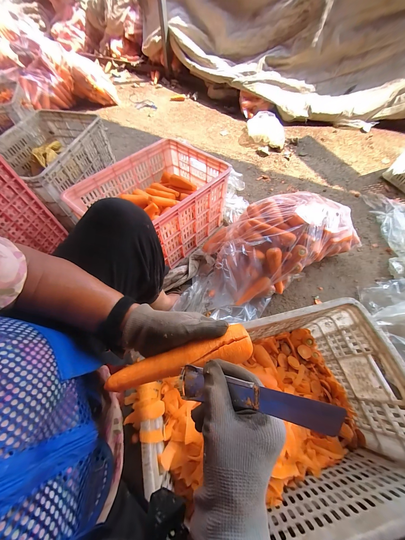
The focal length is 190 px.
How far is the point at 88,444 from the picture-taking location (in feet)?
0.69

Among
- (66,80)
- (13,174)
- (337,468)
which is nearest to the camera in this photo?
(337,468)

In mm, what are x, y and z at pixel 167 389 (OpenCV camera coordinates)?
(-83, 283, 454)

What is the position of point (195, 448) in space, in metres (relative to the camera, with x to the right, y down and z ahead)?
(-0.014, 0.353, 0.379)

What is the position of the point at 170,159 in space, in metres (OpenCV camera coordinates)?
(-0.146, -0.510, 0.885)

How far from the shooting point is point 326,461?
44.6 centimetres

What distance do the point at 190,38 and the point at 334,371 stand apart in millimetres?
2368

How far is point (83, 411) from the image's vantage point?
0.742 ft

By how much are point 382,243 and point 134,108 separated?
1875mm

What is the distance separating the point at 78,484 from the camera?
192 mm

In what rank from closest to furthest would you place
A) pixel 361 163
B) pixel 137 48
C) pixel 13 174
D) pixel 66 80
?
pixel 13 174
pixel 361 163
pixel 66 80
pixel 137 48

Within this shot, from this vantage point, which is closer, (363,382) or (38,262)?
(38,262)

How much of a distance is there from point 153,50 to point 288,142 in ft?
5.20

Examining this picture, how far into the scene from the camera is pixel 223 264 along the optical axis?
648mm

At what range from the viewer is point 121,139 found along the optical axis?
1327 millimetres

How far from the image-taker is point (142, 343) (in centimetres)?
26.8

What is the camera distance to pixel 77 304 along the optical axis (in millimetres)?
277

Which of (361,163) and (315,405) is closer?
(315,405)

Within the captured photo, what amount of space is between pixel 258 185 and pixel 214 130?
2.173ft

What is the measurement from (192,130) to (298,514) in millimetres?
1774

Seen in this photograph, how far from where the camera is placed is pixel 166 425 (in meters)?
0.41

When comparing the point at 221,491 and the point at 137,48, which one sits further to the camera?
the point at 137,48

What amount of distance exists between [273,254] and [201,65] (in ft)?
6.00
